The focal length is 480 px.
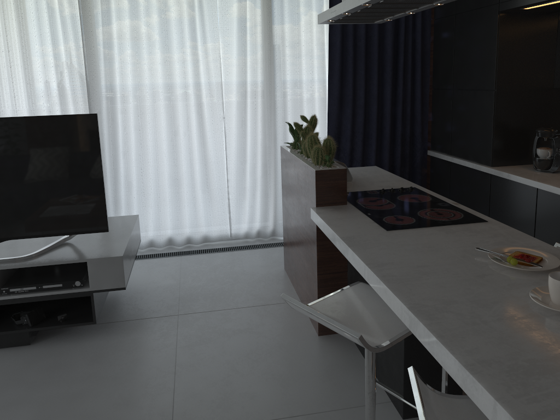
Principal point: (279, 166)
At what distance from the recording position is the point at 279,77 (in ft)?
13.9

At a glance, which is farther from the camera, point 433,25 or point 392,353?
point 433,25

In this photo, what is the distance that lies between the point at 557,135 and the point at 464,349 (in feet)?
8.41

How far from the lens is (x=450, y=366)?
3.98 ft

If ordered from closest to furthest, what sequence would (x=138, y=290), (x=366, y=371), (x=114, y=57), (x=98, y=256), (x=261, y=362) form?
1. (x=366, y=371)
2. (x=261, y=362)
3. (x=98, y=256)
4. (x=138, y=290)
5. (x=114, y=57)

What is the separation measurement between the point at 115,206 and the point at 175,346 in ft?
5.86

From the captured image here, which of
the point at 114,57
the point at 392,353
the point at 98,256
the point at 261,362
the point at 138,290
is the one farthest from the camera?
the point at 114,57

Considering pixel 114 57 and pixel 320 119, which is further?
pixel 320 119

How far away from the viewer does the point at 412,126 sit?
4.53 metres

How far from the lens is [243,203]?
4.33 m

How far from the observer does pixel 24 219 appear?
2.77 metres

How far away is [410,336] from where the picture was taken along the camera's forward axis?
200 cm

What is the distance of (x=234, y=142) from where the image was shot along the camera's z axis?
169 inches

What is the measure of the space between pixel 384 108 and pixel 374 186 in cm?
152

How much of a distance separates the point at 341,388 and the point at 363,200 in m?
0.98

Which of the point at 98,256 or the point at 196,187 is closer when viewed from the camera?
the point at 98,256

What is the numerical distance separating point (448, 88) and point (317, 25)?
1244 millimetres

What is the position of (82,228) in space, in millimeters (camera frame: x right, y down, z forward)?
(-1162, 364, 2840)

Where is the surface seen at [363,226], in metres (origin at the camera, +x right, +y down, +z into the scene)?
(0.39, 0.28, 2.25)

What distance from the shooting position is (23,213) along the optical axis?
2.77 metres

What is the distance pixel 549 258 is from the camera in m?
1.76

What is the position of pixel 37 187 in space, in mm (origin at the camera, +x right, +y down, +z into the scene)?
(-1384, 120, 2756)

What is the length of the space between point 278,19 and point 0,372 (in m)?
3.19
